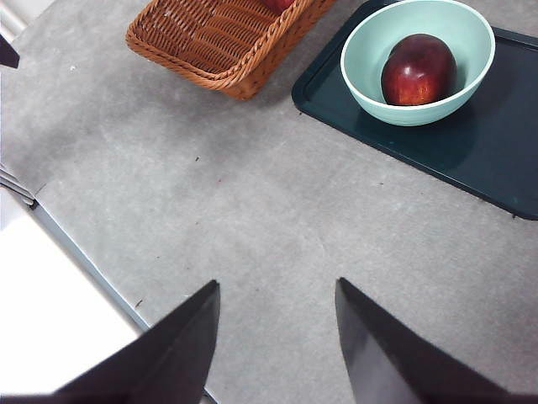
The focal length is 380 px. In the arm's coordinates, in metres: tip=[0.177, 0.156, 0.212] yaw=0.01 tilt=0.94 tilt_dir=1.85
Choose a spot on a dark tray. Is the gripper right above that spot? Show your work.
Dark tray: at (481, 149)
Spot straight below the gripper: (362, 365)
Error right in the image ≈ 0.117 m
Error up in the image ≈ 0.164 m
Image right, in the arm's axes = (cos(yaw), sin(yaw)) = (cos(0.01), sin(0.01)) = (1.000, 0.010)
Image up, in the arm's axes = (-sin(yaw), cos(yaw)) = (-0.010, 1.000)
Move = error right · image right + error up · image up = 0.117 · (1.000, 0.010) + 0.164 · (-0.010, 1.000) = (0.115, 0.165) m
Target = tip + move = (0.177, 0.156) + (0.115, 0.165) = (0.292, 0.321) m
Distance to move = √(0.115² + 0.165²) = 0.201 m
Lined up (within 0.02 m)? 0.201 ≥ 0.02, so no
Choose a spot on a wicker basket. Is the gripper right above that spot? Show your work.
Wicker basket: at (224, 45)
Spot straight below the gripper: (362, 365)
Error right in the image ≈ -0.123 m
Error up in the image ≈ 0.359 m
Image right, in the arm's axes = (cos(yaw), sin(yaw)) = (cos(0.01), sin(0.01)) = (1.000, 0.010)
Image up, in the arm's axes = (-sin(yaw), cos(yaw)) = (-0.010, 1.000)
Move = error right · image right + error up · image up = -0.123 · (1.000, 0.010) + 0.359 · (-0.010, 1.000) = (-0.127, 0.358) m
Target = tip + move = (0.177, 0.156) + (-0.127, 0.358) = (0.050, 0.514) m
Distance to move = √((-0.127)² + 0.358²) = 0.380 m
Lined up (within 0.02 m)? 0.380 ≥ 0.02, so no
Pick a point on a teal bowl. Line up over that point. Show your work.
Teal bowl: at (449, 20)
Spot straight below the gripper: (362, 365)
Error right in the image ≈ 0.111 m
Error up in the image ≈ 0.266 m
Image right, in the arm's axes = (cos(yaw), sin(yaw)) = (cos(0.01), sin(0.01)) = (1.000, 0.010)
Image up, in the arm's axes = (-sin(yaw), cos(yaw)) = (-0.010, 1.000)
Move = error right · image right + error up · image up = 0.111 · (1.000, 0.010) + 0.266 · (-0.010, 1.000) = (0.108, 0.267) m
Target = tip + move = (0.177, 0.156) + (0.108, 0.267) = (0.285, 0.423) m
Distance to move = √(0.108² + 0.267²) = 0.288 m
Lined up before moving (within 0.02 m)? 0.288 ≥ 0.02, so no
